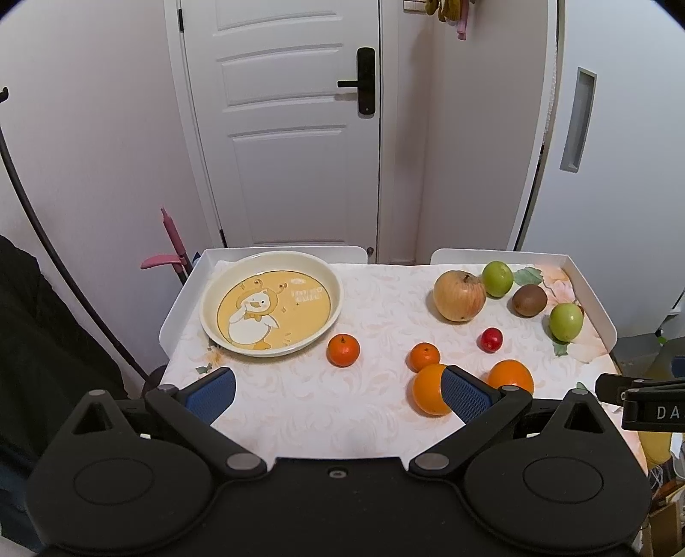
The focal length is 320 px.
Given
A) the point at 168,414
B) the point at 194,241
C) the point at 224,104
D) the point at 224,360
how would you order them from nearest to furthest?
the point at 168,414
the point at 224,360
the point at 224,104
the point at 194,241

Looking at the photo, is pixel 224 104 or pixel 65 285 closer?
pixel 65 285

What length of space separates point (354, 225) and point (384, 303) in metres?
1.059

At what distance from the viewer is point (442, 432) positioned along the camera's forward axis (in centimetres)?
31.1

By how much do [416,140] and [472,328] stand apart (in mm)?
1013

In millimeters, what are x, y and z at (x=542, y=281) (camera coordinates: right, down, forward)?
(357, -29, 477)

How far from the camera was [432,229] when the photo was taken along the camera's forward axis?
118.8cm

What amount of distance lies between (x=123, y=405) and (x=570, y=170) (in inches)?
26.23

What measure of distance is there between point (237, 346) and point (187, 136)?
46.37 inches

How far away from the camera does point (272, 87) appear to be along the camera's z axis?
1023mm

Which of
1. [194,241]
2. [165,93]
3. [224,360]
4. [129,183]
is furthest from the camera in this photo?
[194,241]

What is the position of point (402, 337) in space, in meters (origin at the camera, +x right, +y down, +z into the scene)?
(0.083, 0.052, 0.411)

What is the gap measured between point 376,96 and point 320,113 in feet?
0.746

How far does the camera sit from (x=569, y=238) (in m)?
0.536

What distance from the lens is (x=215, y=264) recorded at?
0.516 m

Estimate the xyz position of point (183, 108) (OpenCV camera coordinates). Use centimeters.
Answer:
(-64.7, -78.9, 104.4)

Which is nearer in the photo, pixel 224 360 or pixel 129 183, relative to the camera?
pixel 224 360

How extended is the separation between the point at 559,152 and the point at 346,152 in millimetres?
933

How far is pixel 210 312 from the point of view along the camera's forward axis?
0.428 meters

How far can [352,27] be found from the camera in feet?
2.778

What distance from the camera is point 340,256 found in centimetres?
50.7

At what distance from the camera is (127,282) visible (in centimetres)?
87.2

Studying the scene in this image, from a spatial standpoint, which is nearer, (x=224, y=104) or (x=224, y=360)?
(x=224, y=360)
